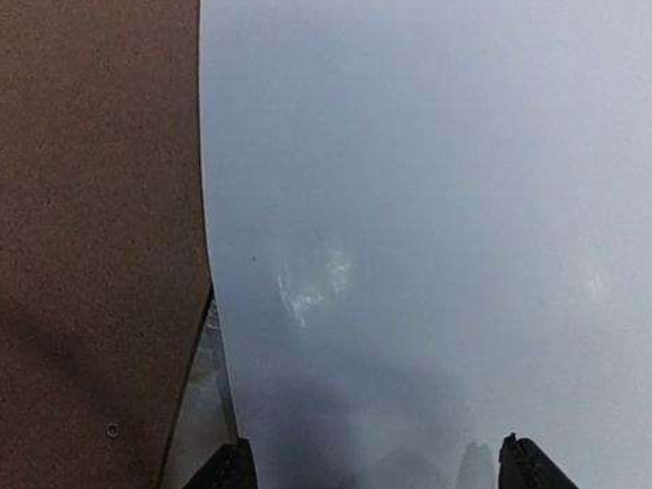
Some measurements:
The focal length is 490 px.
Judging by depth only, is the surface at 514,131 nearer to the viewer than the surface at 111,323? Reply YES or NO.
NO
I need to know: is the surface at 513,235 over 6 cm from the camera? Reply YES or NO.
YES
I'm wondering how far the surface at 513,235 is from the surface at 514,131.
3.7 cm
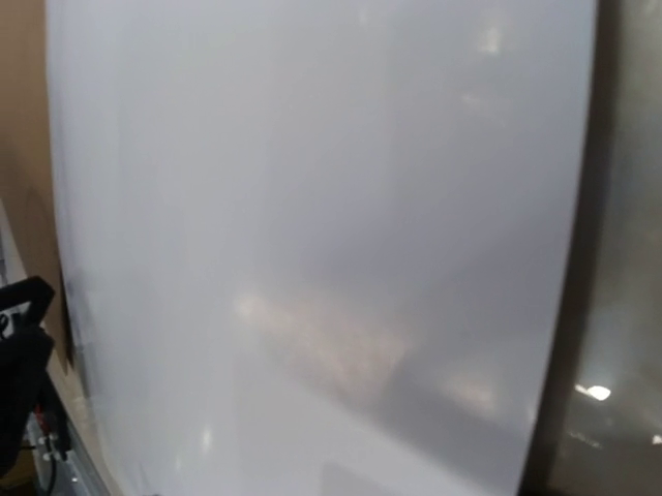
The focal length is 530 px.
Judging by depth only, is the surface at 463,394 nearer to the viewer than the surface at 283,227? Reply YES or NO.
YES
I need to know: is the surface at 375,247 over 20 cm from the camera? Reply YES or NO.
NO
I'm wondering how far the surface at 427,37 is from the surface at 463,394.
6.8 cm
